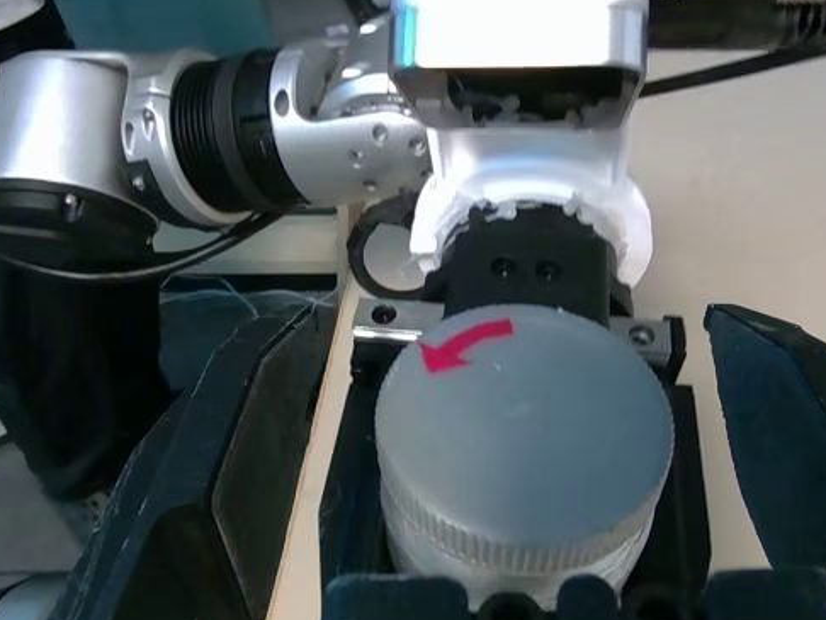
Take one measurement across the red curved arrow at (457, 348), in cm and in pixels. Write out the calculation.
Real size ≈ 1.7 cm
Edge pixels: (423, 360), (512, 331)
Apparent size = sqrt((512 - 423)^2 + (360 - 331)^2) = 94 px
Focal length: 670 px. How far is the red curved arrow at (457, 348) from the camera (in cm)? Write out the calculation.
Depth = focal length * real size / apparent size = 670 * 1.7 / 94 = 12.1 cm
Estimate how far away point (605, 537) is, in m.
0.093
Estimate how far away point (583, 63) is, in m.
0.136
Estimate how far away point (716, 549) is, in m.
0.286
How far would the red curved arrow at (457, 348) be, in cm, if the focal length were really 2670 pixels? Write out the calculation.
Depth = focal length * real size / apparent size = 2670 * 1.7 / 94 = 48.3 cm
